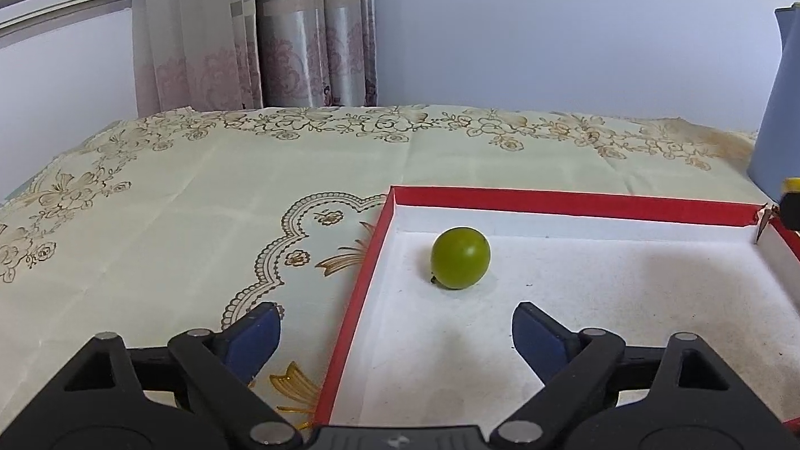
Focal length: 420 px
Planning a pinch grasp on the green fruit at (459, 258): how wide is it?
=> 0.034 meters
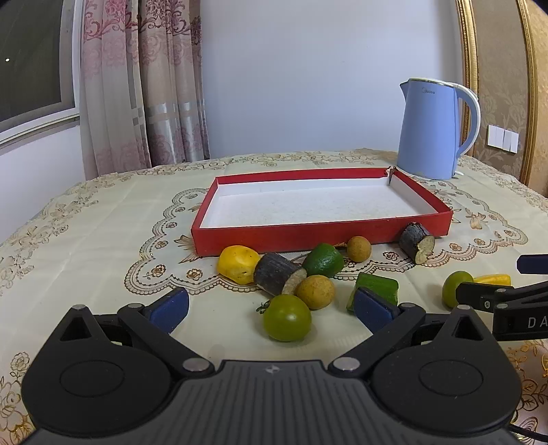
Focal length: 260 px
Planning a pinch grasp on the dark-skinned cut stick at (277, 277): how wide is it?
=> 0.038 meters
